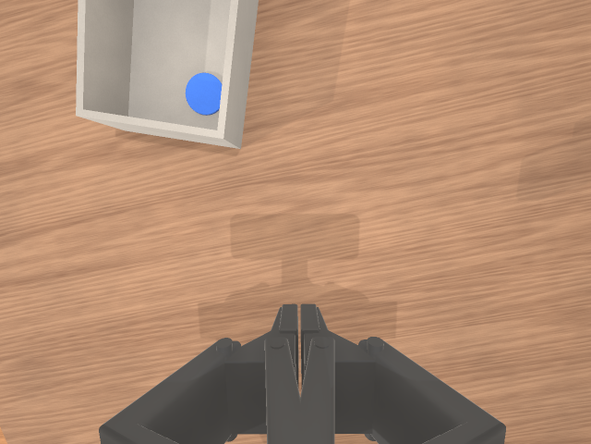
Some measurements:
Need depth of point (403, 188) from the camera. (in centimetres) approximately 17.0 cm
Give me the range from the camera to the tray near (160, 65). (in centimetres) approximately 16.0 cm
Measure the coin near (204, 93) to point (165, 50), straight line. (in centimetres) approximately 3.7 cm
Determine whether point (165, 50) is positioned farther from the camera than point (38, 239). nope
